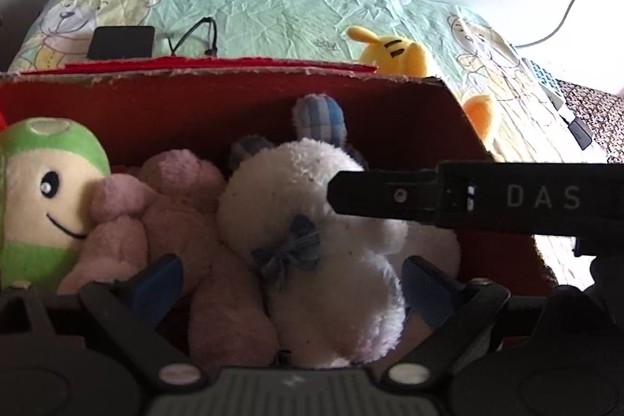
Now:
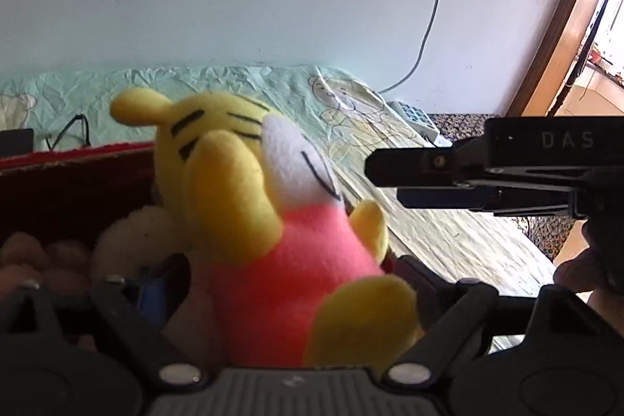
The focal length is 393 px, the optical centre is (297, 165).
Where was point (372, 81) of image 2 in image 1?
[509, 34]
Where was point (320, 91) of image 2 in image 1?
[459, 33]
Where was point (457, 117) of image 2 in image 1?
[582, 89]
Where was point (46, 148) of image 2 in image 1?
[168, 48]
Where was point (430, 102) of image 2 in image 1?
[560, 68]
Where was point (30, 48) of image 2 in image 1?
out of view
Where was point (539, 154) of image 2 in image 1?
on the gripper
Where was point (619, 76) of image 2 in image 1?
out of view
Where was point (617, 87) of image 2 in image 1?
out of view
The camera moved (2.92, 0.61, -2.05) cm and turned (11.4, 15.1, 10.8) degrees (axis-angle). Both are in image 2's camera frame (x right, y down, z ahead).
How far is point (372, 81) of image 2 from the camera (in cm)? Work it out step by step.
In image 1: (509, 34)
Lens distortion: too large to triangulate
Depth ≈ 91.1 cm
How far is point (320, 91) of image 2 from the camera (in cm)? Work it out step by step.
In image 1: (459, 33)
Lens distortion: too large to triangulate
Depth ≈ 69.3 cm
